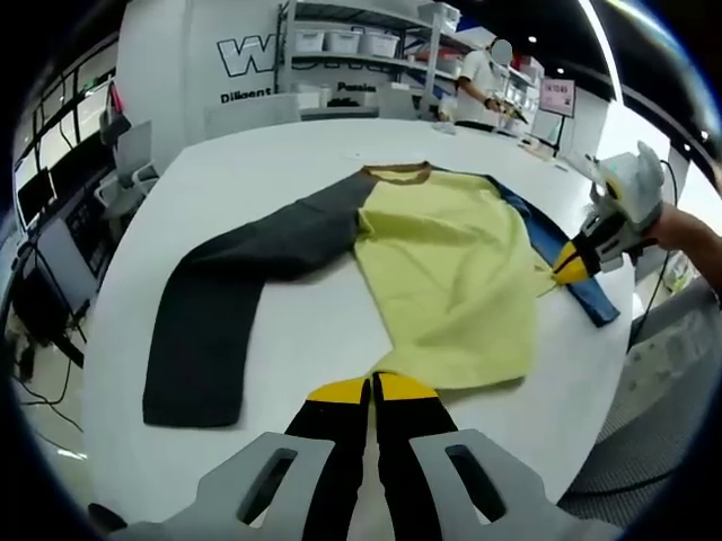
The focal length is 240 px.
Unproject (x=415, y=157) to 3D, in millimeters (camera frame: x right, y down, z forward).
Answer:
(114, -262, 503)

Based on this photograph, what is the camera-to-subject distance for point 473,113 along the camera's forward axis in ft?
4.22

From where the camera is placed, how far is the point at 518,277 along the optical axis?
0.19m

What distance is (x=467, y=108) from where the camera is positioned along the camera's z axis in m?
1.28

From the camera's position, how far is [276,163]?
421 mm

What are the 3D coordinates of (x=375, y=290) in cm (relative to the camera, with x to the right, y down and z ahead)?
(0.7, 1.6, 19.6)

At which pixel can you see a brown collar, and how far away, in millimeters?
[397,173], 390 millimeters

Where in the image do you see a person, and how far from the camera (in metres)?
(480, 85), 1.082 metres

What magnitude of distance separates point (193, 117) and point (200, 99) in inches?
7.70

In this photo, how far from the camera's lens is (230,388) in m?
0.12

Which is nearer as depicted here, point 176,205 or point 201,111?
point 176,205

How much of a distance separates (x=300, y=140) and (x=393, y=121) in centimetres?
60.1

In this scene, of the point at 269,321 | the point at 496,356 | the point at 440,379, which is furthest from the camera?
the point at 269,321

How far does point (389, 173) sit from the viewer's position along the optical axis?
0.38m

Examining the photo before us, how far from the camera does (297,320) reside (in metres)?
0.17

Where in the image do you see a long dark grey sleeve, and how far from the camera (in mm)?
[226,304], 171 mm

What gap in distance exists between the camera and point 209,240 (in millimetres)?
209

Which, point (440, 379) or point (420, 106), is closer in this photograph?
point (440, 379)

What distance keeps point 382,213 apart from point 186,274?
20.8 centimetres

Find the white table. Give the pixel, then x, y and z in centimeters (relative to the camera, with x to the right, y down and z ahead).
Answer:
[305,327], at (-4.5, 4.2, 16.7)

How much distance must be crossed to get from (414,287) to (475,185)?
26.5cm

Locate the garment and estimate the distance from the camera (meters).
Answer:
(451, 271), 0.220 meters
